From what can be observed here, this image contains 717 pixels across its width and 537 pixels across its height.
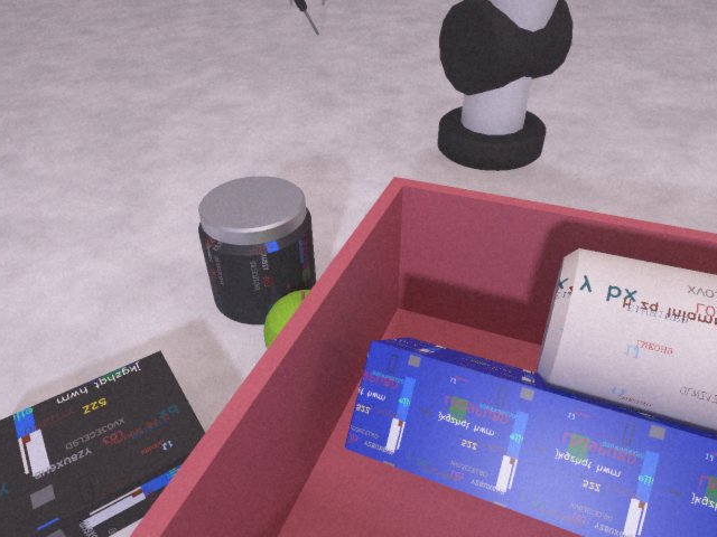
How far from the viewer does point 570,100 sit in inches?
32.21

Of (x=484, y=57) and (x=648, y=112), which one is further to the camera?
(x=648, y=112)

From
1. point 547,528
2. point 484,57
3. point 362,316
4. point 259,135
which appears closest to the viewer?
point 547,528

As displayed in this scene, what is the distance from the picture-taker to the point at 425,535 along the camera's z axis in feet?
1.015

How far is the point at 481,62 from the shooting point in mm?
584

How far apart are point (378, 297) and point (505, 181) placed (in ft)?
1.008

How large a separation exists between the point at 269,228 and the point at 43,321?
0.226 m

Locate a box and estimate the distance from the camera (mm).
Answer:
(541, 445), 258 mm

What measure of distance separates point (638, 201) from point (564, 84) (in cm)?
35.5

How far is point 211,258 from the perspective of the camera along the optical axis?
16.31 inches

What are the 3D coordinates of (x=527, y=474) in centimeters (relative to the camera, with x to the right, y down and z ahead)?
(7.9, 9.7, 25.8)

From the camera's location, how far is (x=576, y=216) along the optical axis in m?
0.352

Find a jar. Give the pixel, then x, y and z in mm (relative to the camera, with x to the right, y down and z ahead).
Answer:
[255,245], at (-76, -17, 398)

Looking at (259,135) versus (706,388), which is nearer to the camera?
(706,388)

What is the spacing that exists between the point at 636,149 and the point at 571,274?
516mm

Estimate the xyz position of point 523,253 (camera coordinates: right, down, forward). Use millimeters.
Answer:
(114, -10, 382)

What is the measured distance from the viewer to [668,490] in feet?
0.791

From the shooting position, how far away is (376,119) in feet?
2.553

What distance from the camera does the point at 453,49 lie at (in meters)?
0.615
